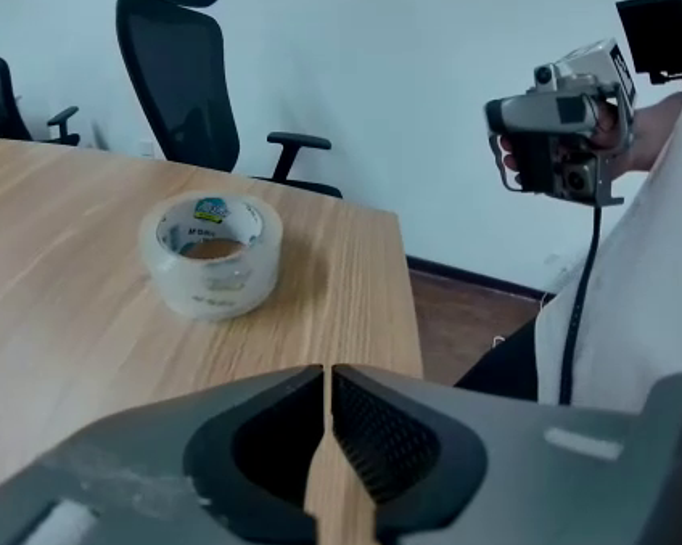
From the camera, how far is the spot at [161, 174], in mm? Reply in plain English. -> The camera sees the spot at [161, 174] at a depth of 270 mm.
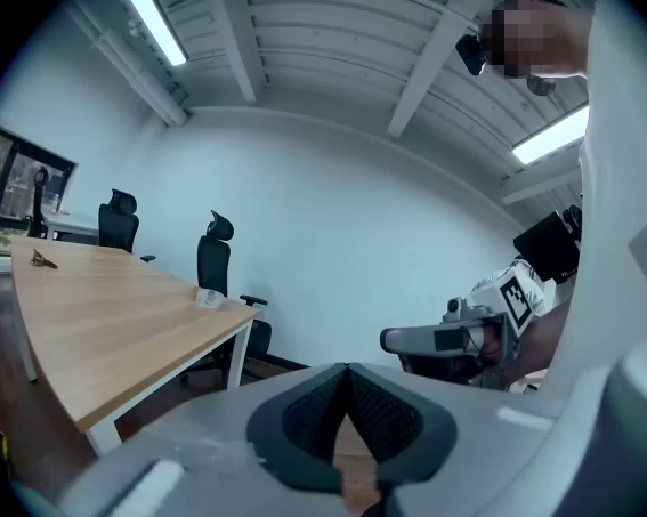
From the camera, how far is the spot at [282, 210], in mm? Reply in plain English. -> The camera sees the spot at [282, 210] at a depth of 1668 mm.
